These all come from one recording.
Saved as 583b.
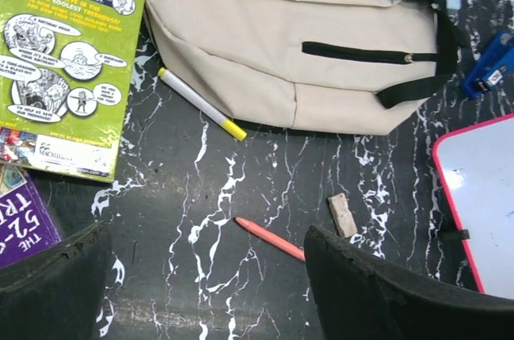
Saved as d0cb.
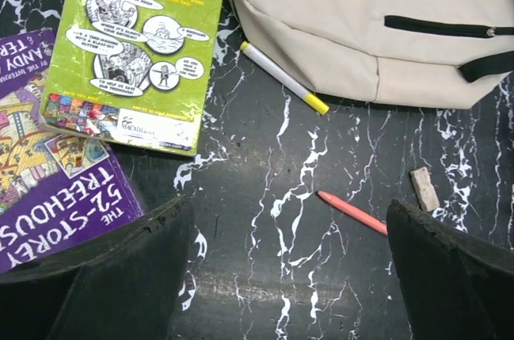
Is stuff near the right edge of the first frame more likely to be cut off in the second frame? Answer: yes
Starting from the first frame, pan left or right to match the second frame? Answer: left
